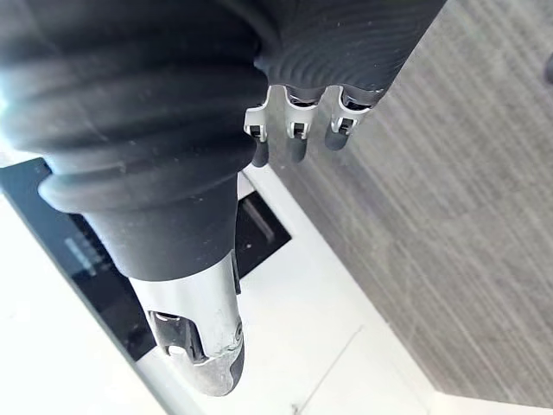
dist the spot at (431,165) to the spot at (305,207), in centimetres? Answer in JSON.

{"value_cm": 49.9}

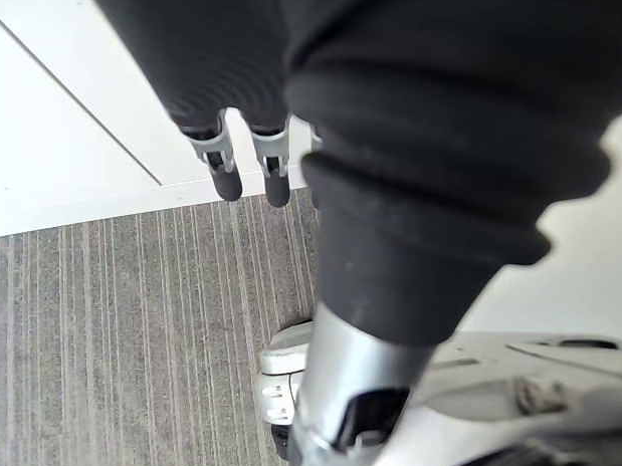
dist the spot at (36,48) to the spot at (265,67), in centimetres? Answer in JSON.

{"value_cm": 36.2}

